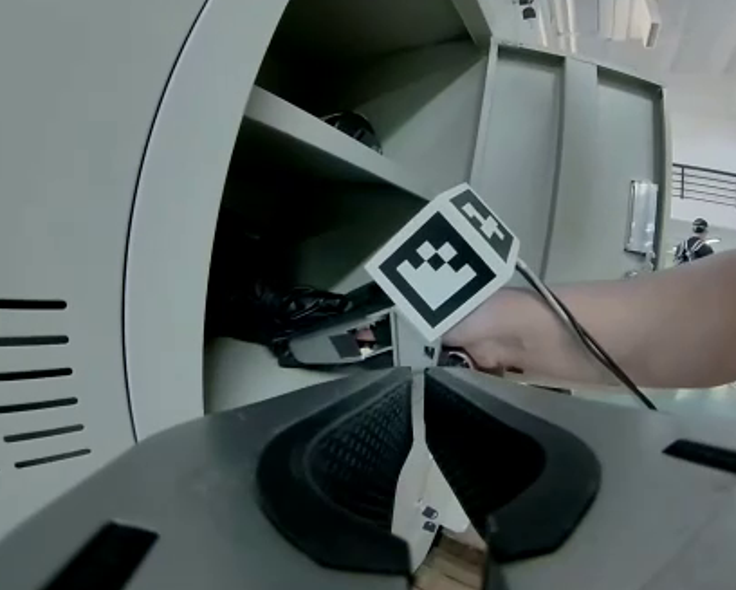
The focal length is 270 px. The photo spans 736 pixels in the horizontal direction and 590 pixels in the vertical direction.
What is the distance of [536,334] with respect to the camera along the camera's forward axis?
0.562 feet

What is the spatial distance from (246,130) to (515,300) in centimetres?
22.4

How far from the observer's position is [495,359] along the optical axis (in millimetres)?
196

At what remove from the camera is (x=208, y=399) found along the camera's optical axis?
0.611 feet

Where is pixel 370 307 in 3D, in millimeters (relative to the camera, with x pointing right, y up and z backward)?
(2, -9, -204)

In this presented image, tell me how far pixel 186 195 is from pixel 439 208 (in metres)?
0.122

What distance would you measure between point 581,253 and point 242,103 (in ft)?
1.087

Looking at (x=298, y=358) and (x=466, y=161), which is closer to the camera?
(x=298, y=358)

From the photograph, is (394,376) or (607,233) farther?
(607,233)

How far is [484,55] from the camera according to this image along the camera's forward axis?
0.242m

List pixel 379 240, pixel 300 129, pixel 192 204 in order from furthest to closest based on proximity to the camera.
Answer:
1. pixel 379 240
2. pixel 300 129
3. pixel 192 204

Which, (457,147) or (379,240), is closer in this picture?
(457,147)

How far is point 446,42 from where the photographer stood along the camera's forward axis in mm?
254

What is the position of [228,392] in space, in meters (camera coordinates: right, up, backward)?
(-0.105, -0.076, -0.201)

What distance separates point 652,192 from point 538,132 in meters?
0.165

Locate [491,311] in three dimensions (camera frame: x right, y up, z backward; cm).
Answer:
(8.7, -1.4, -18.3)

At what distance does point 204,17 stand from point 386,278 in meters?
0.153

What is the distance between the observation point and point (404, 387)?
0.105 m

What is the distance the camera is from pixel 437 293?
6.19 inches

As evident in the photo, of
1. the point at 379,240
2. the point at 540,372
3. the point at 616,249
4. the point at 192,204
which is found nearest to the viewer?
the point at 192,204

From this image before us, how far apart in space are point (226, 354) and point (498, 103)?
400 mm

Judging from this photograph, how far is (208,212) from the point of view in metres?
0.091

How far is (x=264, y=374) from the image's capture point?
23.8cm
